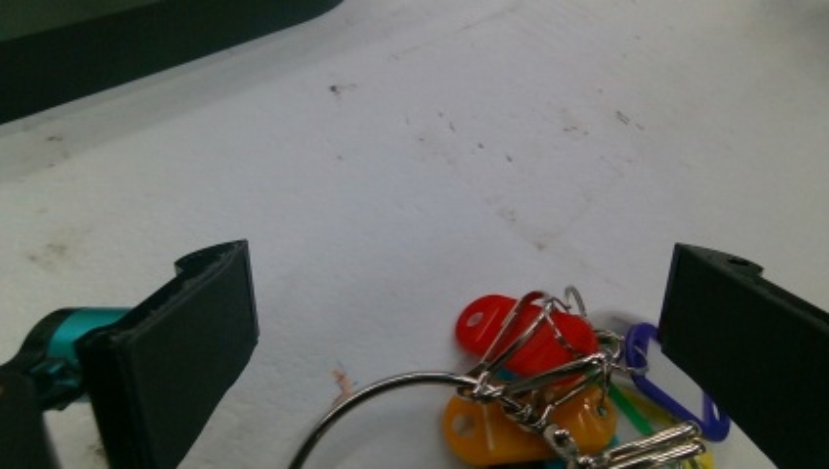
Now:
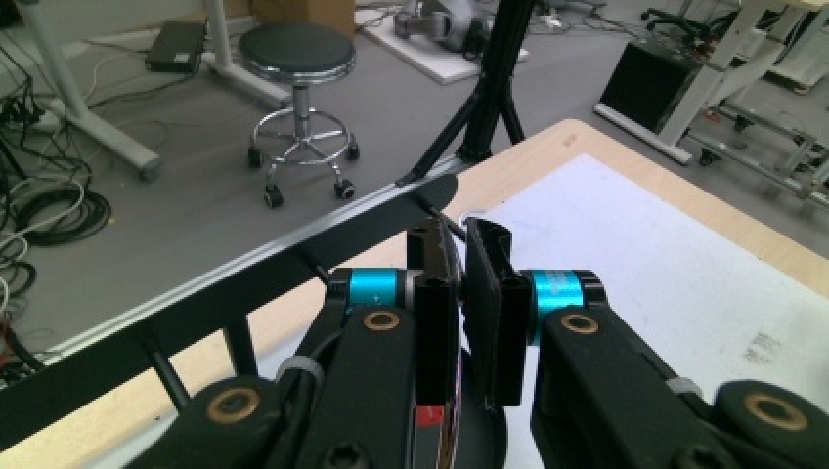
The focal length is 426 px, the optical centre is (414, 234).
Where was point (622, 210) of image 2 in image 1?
out of view
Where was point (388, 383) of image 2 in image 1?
on the gripper
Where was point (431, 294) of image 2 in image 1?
on the gripper
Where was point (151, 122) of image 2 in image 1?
out of view
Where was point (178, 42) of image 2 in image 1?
out of view
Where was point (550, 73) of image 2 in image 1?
out of view
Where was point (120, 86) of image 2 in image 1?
out of view
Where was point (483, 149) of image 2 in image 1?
out of view
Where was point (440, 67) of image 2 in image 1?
out of view
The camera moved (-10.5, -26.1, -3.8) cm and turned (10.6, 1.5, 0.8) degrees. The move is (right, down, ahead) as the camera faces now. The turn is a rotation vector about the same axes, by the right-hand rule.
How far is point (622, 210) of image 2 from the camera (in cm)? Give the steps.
In image 1: out of view, so can't triangulate
Depth by eye ≈ 54.3 cm
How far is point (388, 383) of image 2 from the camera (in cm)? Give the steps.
In image 1: it moves with the camera, so can't triangulate
Depth by eye ≈ 5.6 cm
